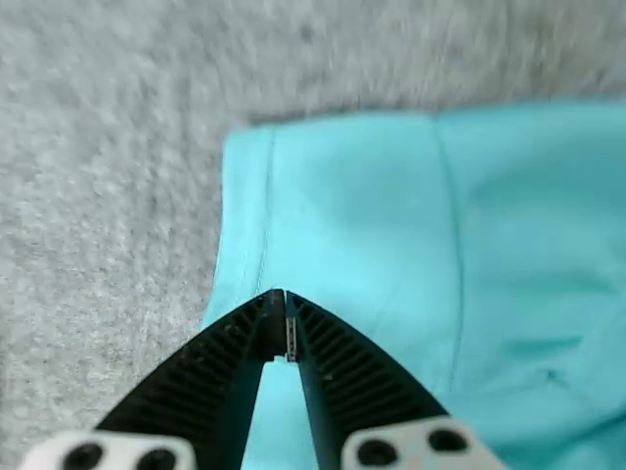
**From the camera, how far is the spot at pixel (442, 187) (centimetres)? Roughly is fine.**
Around 16 cm.

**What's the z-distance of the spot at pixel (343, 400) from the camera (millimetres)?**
Around 88 mm.

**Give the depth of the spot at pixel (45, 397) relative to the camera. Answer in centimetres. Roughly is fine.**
Around 20 cm.

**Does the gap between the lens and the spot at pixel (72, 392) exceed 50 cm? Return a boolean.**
False

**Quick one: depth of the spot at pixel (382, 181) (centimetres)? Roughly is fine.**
Around 16 cm.

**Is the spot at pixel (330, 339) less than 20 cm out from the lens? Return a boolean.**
True

